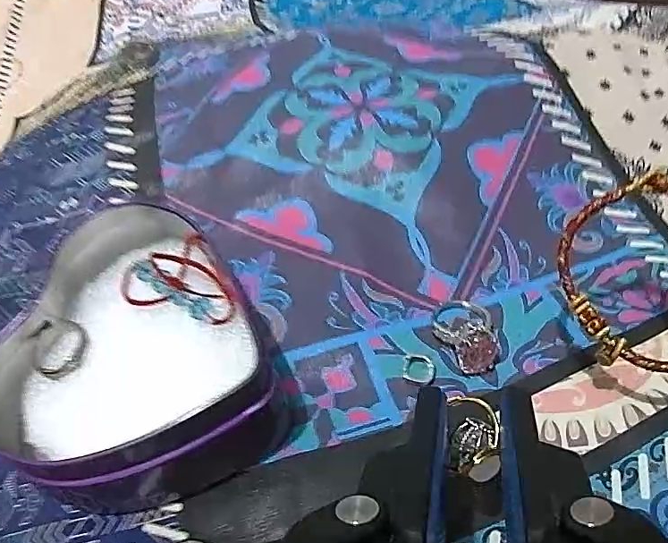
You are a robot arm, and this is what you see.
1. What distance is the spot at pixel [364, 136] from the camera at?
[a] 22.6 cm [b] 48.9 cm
[a] 22.6 cm
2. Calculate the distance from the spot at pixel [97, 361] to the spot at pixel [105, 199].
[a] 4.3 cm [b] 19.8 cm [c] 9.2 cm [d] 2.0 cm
[c] 9.2 cm
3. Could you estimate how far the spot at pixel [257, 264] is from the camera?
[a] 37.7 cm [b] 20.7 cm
[b] 20.7 cm
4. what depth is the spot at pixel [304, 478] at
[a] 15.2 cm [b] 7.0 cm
[a] 15.2 cm
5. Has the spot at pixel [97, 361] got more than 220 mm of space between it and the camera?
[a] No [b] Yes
[a] No
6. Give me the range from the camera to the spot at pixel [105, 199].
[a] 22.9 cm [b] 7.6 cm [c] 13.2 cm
[a] 22.9 cm
